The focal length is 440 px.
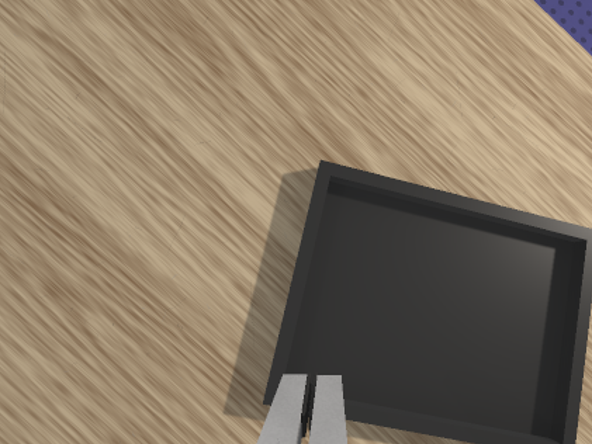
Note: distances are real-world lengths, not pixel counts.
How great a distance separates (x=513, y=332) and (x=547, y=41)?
180 millimetres

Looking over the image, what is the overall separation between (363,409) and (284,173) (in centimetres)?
12.7

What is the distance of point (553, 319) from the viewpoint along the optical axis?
0.749ft

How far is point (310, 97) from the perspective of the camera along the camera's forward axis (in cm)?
24.8

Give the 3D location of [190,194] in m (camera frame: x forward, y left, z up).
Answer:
(0.237, 0.054, 0.014)

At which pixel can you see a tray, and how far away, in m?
(440, 312), 0.227 m

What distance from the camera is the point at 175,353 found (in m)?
0.224

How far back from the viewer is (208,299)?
9.01 inches

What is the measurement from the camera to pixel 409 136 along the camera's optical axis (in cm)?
24.6

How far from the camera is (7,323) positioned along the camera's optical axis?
0.225 meters

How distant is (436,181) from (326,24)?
11.1cm

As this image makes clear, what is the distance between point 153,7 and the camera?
253mm

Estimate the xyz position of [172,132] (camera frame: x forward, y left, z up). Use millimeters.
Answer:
(242, 64, 47)

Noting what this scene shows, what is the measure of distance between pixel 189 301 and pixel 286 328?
0.052m

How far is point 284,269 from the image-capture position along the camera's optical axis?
0.232 m
